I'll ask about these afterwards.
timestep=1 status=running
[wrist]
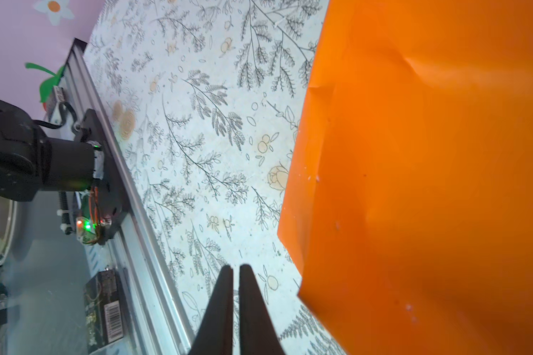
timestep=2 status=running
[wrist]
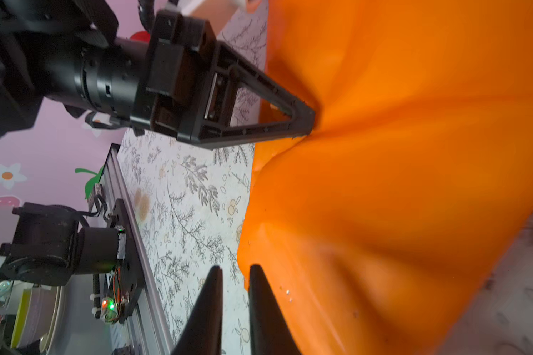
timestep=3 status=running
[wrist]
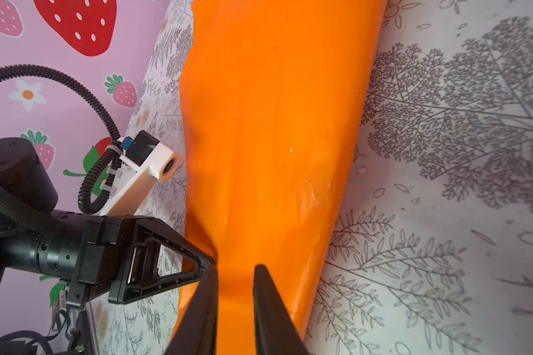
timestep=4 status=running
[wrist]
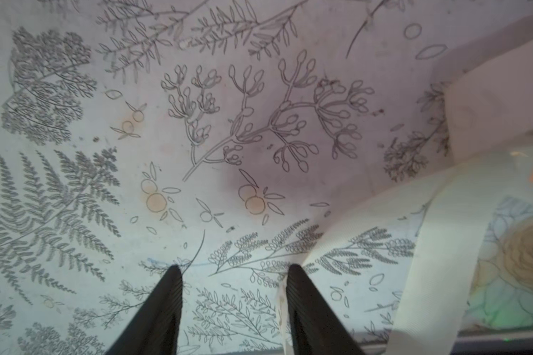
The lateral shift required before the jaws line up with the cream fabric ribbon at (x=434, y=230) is 97 millimeters to the right.
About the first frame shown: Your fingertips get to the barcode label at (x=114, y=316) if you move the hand 121 millimeters to the left, 168 millimeters down and 82 millimeters forward.
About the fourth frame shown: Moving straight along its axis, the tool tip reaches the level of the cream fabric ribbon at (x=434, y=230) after 23 millimeters.
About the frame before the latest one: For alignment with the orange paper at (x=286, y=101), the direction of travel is right.
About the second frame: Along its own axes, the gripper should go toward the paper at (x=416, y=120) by 77 millimeters to the right and 50 millimeters up.
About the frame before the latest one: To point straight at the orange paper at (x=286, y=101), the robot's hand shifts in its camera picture up.
